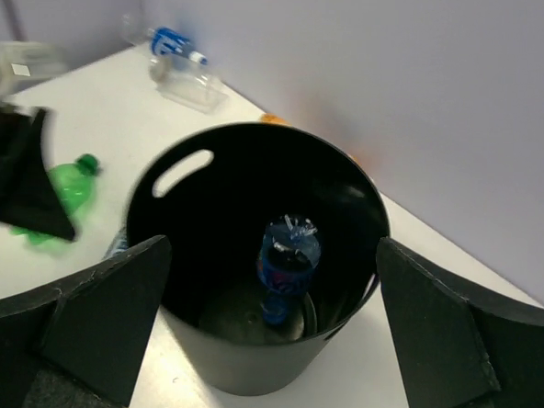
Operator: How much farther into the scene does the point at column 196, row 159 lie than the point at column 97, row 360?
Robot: 526 millimeters.
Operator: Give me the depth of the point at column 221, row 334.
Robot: 446 millimeters.
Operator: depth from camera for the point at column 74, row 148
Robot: 618 millimeters.
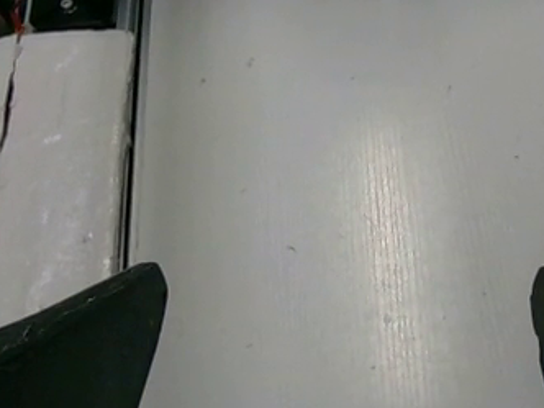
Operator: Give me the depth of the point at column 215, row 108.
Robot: 511 millimeters.
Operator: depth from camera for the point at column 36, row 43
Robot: 550 millimeters.
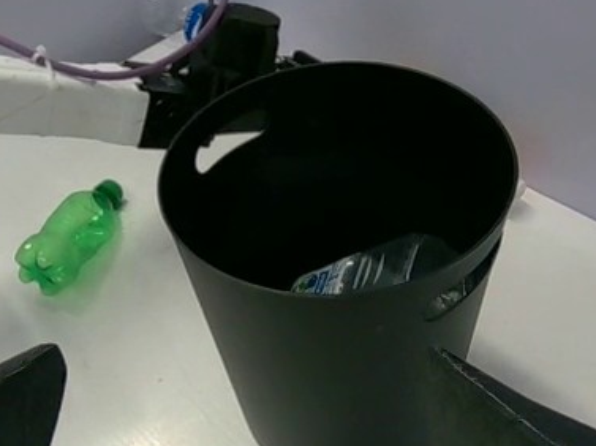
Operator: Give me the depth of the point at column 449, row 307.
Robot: 322 millimeters.
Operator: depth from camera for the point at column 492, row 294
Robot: 579 millimeters.
